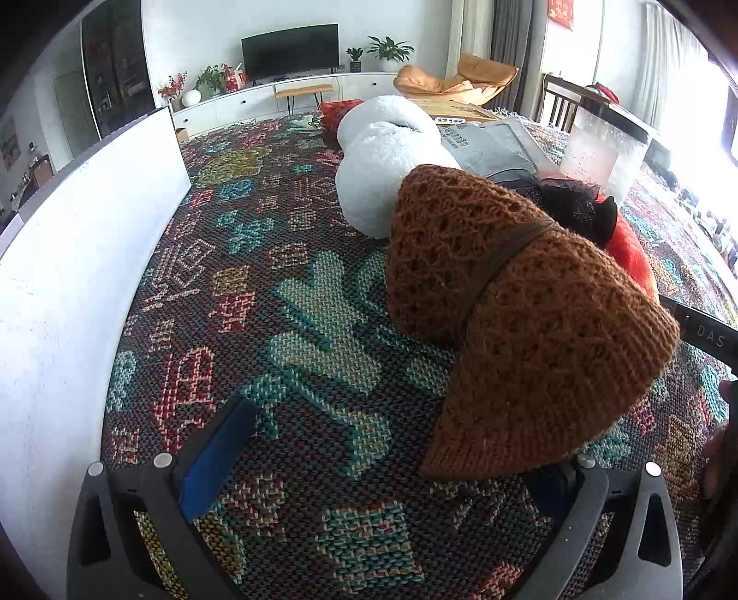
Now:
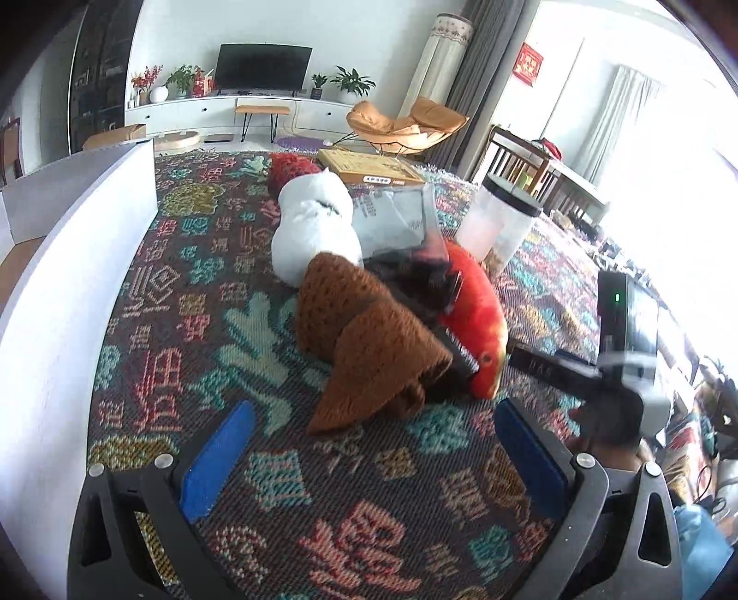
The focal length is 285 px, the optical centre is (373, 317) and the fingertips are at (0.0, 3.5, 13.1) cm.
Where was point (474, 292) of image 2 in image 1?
[619, 231]
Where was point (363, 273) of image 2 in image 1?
[501, 188]
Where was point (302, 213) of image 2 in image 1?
[374, 135]
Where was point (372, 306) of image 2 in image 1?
[544, 237]
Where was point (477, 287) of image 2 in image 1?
[619, 225]
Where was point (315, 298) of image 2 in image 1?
[421, 237]
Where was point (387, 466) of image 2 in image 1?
[537, 506]
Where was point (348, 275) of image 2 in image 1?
[479, 190]
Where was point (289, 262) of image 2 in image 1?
[366, 197]
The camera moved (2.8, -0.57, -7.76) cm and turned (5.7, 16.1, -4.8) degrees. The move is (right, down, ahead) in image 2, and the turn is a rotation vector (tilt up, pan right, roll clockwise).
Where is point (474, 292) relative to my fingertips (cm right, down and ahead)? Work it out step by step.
In image 1: (619, 231)
Lens distortion: too large to triangulate
Depth ≈ 24.4 cm
Right of the camera ≈ 9.1 cm
Down from the camera ≈ -2.3 cm
From the fingertips = (right, down, depth) - fingertips = (9.1, -2.3, 24.4) - (0.0, 3.5, 13.1) = (9.1, -5.8, 11.3) cm
Between the fingers? no
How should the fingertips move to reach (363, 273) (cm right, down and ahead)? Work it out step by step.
In image 1: (501, 188)
Lens distortion: too large to triangulate
Depth ≈ 17.4 cm
Right of the camera = (x - centre x) × depth / focal length = (363 - 373) × 17.4 / 285 = -0.6 cm
Down from the camera = (y - centre y) × depth / focal length = (273 - 317) × 17.4 / 285 = -2.7 cm
From the fingertips = (right, down, depth) - fingertips = (-0.6, -2.7, 17.4) - (0.0, 3.5, 13.1) = (-0.6, -6.2, 4.3) cm
Between the fingers? no
